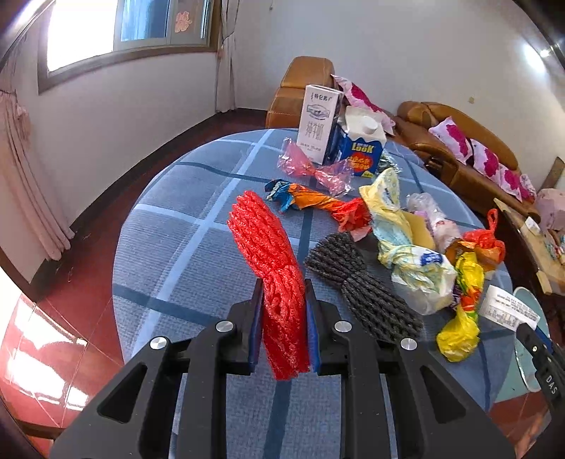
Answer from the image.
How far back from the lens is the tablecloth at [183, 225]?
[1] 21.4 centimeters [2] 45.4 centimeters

[1] 21.4 centimeters

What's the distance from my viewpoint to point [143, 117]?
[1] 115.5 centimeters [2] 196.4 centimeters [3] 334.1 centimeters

[1] 115.5 centimeters

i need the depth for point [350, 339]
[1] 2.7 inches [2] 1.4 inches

[1] 2.7 inches

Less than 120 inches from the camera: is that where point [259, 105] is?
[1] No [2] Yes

[2] Yes

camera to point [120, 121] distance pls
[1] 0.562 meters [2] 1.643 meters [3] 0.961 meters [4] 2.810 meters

[3] 0.961 meters

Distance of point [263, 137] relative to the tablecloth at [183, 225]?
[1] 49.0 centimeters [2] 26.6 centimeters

[2] 26.6 centimeters

